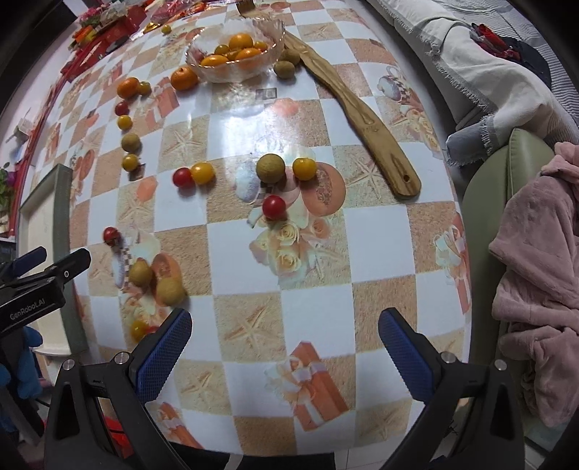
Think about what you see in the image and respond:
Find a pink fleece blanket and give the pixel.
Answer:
(539, 253)

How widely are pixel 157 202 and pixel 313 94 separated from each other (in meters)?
0.209

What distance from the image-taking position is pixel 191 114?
0.214m

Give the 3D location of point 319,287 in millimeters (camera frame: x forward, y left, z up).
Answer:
(187, -31, -35)

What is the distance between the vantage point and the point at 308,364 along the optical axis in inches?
7.11

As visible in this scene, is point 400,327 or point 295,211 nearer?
point 400,327

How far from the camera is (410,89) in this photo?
0.193 meters

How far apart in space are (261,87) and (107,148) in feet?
0.759

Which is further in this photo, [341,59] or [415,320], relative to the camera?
[341,59]

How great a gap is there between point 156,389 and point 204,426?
187 mm

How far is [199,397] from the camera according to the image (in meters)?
0.182

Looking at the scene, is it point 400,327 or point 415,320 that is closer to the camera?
point 400,327

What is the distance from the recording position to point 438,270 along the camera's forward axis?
0.175 m

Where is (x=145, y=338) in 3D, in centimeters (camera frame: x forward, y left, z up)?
(7.5, 5.8, -3.9)

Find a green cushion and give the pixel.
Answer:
[485, 188]

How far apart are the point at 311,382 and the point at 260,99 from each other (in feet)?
0.980

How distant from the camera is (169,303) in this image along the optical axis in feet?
0.574

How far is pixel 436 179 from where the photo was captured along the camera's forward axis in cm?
18.2

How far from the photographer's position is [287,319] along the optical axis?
186mm

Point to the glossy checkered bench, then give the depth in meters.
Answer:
[376,231], 0.188 meters
